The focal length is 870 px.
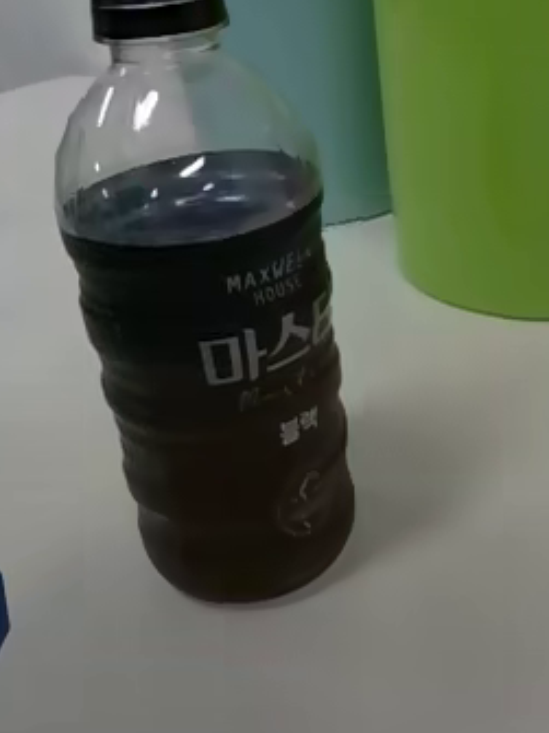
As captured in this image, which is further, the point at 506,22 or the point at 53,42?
the point at 53,42

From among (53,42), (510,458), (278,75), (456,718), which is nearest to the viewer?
(456,718)

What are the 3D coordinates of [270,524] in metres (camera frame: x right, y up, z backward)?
(-0.001, -0.044, -0.241)

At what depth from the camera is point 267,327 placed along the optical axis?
0.689ft

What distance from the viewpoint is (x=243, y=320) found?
8.11 inches

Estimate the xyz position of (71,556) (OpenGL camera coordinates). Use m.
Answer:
(-0.067, -0.063, -0.289)

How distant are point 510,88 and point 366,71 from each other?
0.133 m

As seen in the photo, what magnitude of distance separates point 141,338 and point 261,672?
0.327 feet

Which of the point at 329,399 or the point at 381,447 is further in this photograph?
the point at 381,447

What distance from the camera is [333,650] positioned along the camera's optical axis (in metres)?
0.241

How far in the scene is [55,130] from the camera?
2.480 feet

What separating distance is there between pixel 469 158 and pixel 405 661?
20.8 centimetres

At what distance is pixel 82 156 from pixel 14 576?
149mm

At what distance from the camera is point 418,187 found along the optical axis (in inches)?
15.02

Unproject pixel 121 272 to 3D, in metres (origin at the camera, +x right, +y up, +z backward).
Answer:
(-0.035, 0.022, -0.202)

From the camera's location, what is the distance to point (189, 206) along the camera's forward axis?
19.4 cm

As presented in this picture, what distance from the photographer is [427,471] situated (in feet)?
0.989

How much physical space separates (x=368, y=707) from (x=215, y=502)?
6.7 cm

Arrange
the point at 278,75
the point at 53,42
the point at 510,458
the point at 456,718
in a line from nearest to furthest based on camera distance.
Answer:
the point at 456,718 < the point at 510,458 < the point at 278,75 < the point at 53,42

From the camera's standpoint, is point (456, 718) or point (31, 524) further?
point (31, 524)

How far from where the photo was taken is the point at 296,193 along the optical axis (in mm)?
205

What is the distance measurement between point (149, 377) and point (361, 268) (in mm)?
247

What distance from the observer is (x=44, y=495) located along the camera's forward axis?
1.046ft
